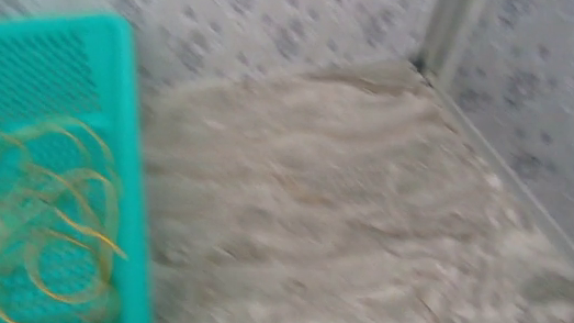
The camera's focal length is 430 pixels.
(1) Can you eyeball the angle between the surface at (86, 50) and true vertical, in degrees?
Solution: 12
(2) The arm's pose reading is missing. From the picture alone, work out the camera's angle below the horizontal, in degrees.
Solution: 46
